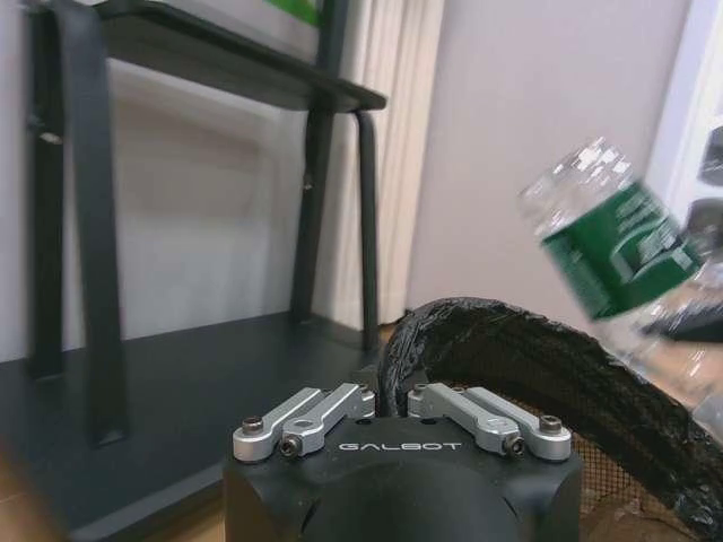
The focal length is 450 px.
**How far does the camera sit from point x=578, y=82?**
109.7 centimeters

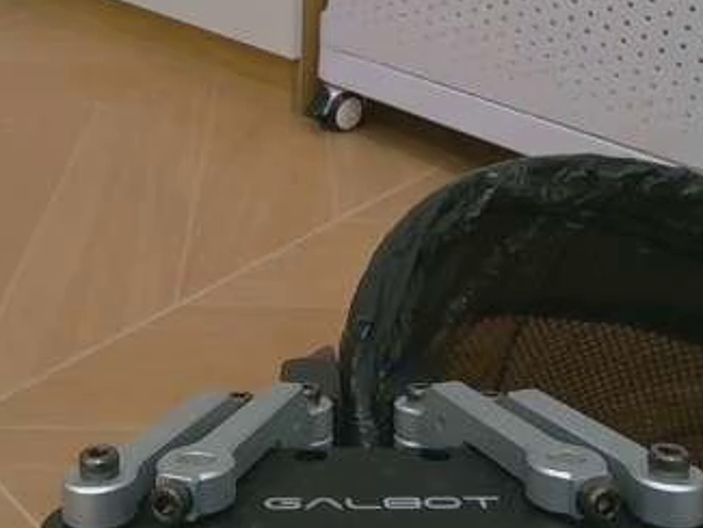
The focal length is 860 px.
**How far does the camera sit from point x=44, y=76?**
111.7 centimeters

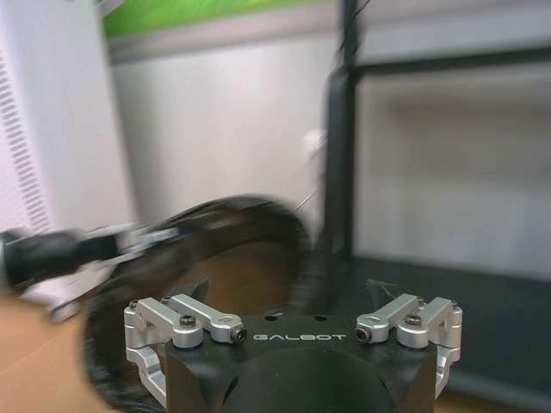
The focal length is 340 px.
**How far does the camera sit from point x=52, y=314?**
88.3 centimeters

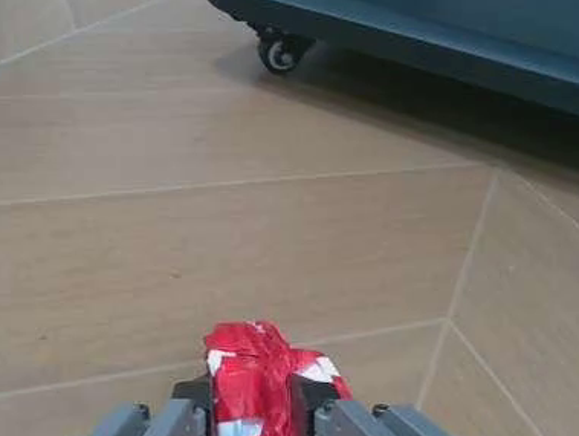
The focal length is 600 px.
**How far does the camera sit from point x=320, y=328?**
30.2 centimeters

